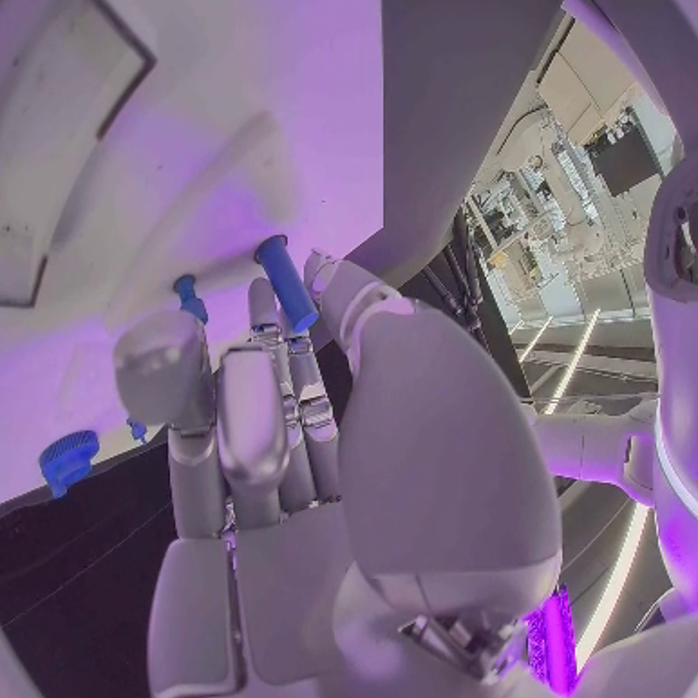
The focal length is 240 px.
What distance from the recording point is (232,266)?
0.417 ft

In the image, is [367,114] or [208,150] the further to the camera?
[367,114]

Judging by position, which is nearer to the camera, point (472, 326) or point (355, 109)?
point (355, 109)

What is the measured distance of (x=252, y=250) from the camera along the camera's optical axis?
0.421ft

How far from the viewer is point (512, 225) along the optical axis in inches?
104.45

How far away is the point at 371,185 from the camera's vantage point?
15.8cm

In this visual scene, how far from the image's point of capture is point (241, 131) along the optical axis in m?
0.070

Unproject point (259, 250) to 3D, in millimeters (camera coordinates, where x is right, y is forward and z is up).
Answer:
(-51, 129, 45)

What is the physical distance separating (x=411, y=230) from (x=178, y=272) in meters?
0.274

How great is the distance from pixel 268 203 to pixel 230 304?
0.236 feet

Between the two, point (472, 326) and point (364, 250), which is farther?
point (472, 326)

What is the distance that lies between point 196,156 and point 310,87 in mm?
46

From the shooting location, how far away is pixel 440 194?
250 millimetres

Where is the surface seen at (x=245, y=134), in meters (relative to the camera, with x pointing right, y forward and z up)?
(-0.039, 0.073, 0.063)

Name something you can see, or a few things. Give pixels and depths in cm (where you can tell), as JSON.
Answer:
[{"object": "blue gear", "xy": [66, 458]}, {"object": "blue peg", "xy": [282, 281], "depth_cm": 12.5}]

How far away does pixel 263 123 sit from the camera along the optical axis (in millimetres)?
74

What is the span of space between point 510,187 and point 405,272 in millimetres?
3224

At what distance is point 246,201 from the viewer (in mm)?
99
